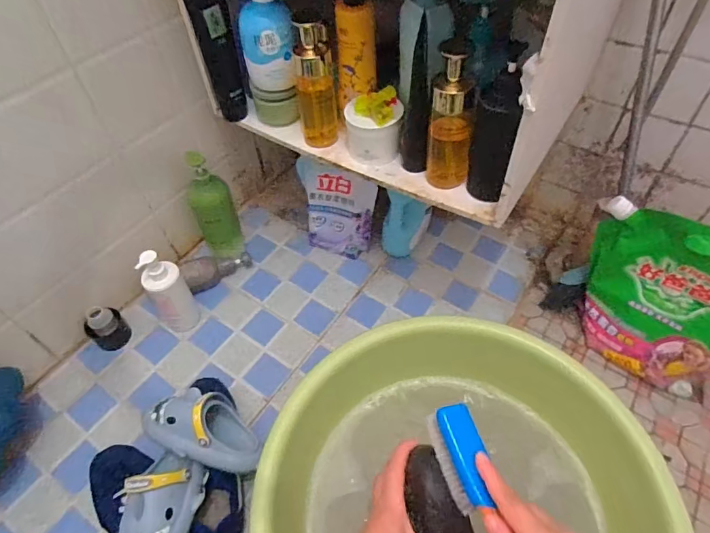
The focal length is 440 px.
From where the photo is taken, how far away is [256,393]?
2.711ft

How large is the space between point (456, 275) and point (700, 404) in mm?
505

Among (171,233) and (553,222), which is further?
(553,222)

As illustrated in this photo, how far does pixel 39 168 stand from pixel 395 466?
0.71 m

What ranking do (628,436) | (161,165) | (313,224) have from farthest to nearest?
(313,224) → (161,165) → (628,436)

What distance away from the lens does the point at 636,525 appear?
18.08 inches

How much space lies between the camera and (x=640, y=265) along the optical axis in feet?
2.52

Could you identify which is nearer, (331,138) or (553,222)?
(331,138)

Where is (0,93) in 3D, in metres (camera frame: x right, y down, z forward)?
(-0.504, -0.246, 0.629)

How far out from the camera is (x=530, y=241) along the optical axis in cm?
106.1

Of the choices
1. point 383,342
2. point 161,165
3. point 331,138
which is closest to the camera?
point 383,342

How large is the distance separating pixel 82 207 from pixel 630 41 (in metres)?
1.02

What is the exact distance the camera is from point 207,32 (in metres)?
0.68

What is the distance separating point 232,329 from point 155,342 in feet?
0.52

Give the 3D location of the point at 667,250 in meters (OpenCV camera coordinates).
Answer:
(0.501, -0.026, 0.711)

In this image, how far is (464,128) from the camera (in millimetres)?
604

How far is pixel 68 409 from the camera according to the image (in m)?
0.82

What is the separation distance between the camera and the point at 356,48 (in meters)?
0.65

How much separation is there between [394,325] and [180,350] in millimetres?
494

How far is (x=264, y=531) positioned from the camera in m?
0.43

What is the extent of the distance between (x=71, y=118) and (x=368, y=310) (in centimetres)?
63.6

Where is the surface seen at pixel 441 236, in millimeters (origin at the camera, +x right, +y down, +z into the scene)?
(207, -73, 1068)

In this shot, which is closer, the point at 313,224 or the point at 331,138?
the point at 331,138
